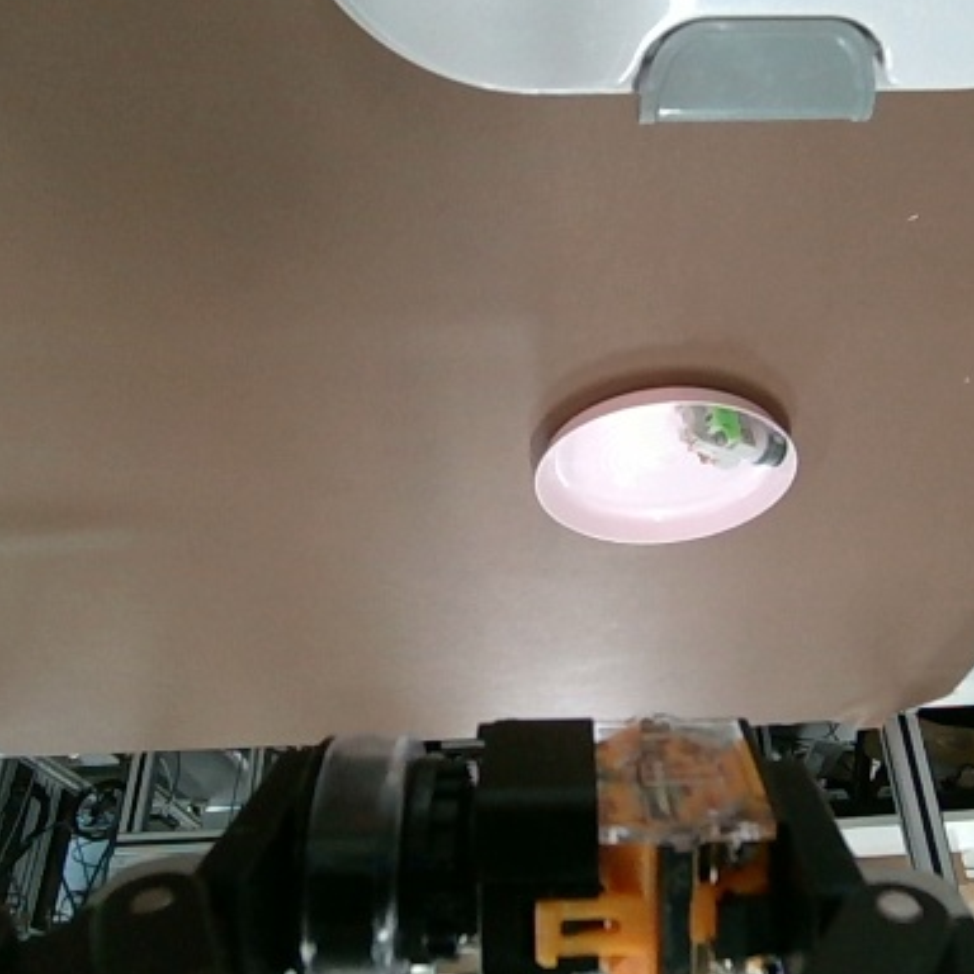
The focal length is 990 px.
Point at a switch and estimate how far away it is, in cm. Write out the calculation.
Position in the image: (678, 815)
Endpoints: (597, 783), (762, 783)
Size in pixels = 762 - 597 = 165 px
Real size ≈ 2.3 cm
Depth = focal length · real size / size in pixels = 990 · 2.3 / 165 = 13.8 cm
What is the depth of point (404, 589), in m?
0.835
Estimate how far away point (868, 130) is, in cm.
46.2
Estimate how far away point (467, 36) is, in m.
0.242
